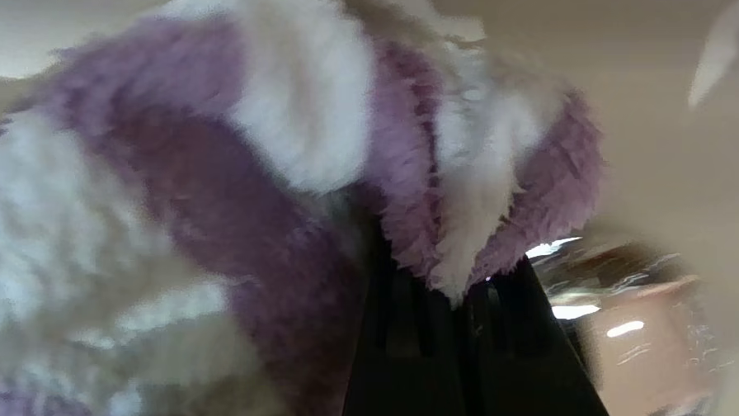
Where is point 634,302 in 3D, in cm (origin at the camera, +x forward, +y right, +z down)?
(13.9, 7.1, 2.5)

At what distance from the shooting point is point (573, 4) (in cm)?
12.5

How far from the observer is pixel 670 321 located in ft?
0.459

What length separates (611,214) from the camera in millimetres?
137

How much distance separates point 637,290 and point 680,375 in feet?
0.090

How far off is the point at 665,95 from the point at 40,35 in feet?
0.484

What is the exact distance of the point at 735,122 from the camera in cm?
13.2

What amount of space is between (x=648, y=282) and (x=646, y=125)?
4.1cm

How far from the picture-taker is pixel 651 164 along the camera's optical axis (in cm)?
13.4

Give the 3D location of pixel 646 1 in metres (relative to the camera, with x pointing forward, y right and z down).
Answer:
(0.125, 0.066, -0.049)

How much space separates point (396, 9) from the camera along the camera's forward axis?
125mm

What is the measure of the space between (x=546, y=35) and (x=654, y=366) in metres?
0.092

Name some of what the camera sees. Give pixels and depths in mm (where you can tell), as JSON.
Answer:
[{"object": "drain plug", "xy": [631, 328], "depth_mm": 140}, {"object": "towel", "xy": [194, 187]}]

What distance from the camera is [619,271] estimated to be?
138 millimetres

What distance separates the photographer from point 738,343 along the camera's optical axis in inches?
5.48
